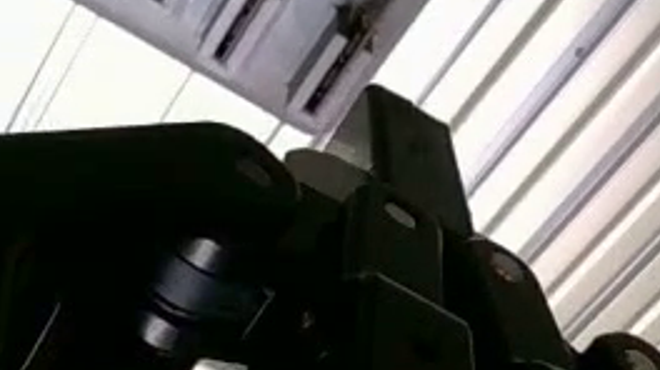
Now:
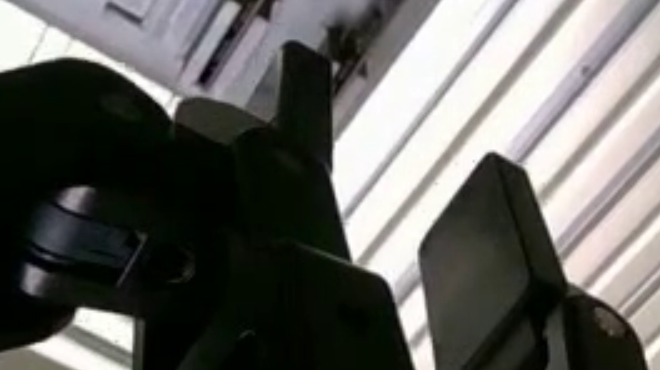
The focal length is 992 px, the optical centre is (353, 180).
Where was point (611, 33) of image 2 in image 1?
[604, 13]
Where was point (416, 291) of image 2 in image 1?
hidden
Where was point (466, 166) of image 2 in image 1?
[467, 139]
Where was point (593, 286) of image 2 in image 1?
[589, 257]
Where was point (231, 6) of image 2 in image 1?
out of view
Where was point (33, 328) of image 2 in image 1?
on the gripper
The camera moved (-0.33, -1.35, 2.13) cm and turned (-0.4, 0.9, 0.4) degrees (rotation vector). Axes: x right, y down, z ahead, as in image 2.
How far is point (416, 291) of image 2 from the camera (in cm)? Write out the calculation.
Match in image 1: hidden, so can't triangulate
Estimated depth ~ 38.8 cm
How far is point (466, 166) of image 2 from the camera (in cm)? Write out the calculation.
Match in image 1: (467, 139)
Lens distortion: small
Without the rotation = (467, 139) rotated by (0.4, -0.9, -0.4) degrees = (451, 131)
Shift in y = 131 - 166 = -35 px
Pixels from centre = 131 - 180 = -49 px
Depth = (focal length * move down - pixels from centre * move ahead) / shift = (992 * (-1.35) - (-49) * 2.13) / (-35) = (-1339.2 - (-104.37)) / (-35) = -1234.83 / (-35) = 35.3 cm
